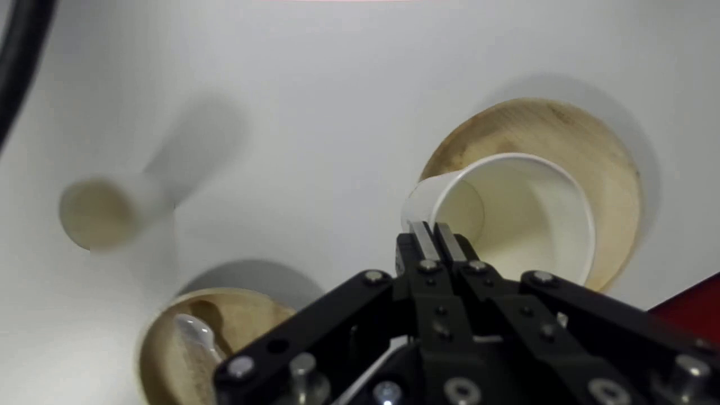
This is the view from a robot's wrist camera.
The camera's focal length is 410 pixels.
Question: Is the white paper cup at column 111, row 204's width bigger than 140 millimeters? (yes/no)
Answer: No

